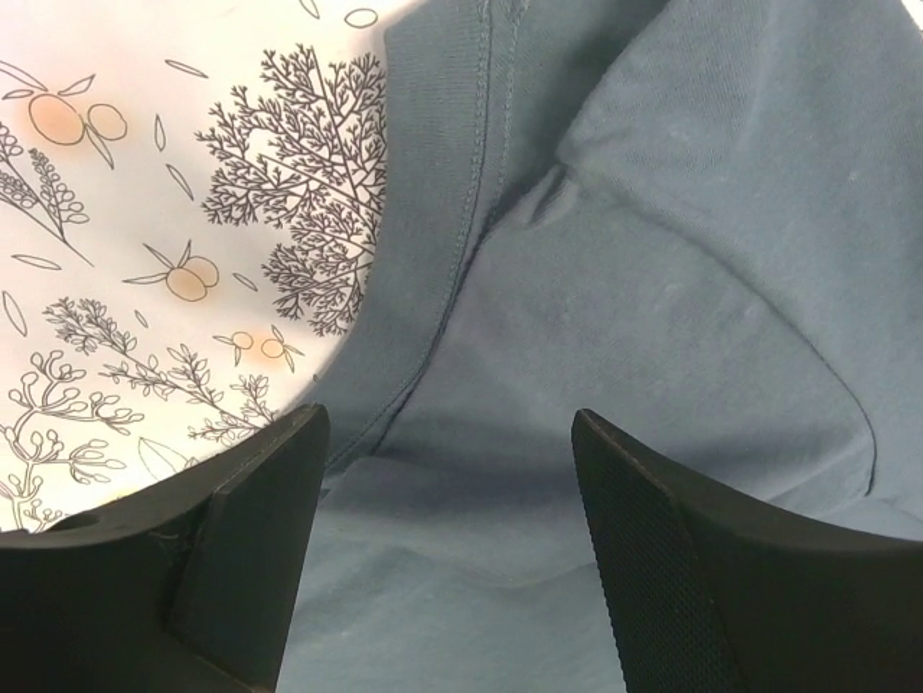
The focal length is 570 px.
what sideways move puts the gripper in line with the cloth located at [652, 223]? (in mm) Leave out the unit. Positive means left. -60
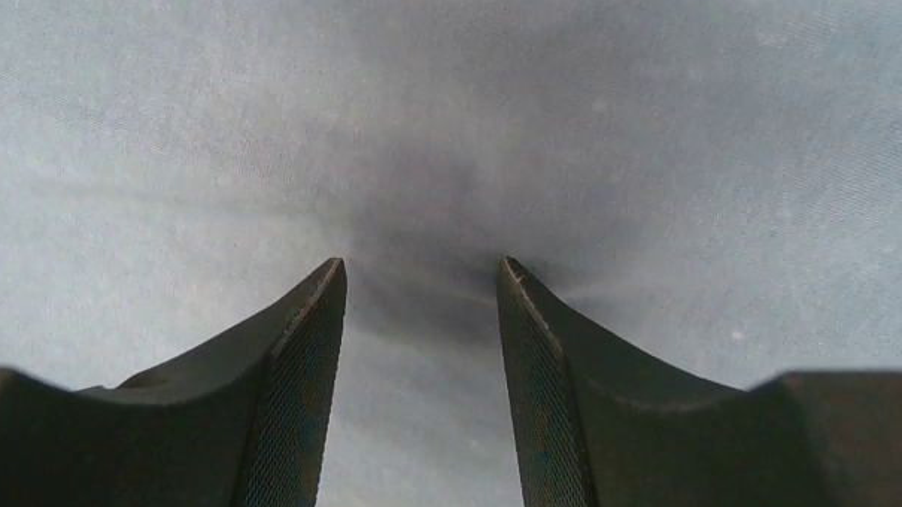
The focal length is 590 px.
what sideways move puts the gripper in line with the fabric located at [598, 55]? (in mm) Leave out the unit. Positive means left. -40
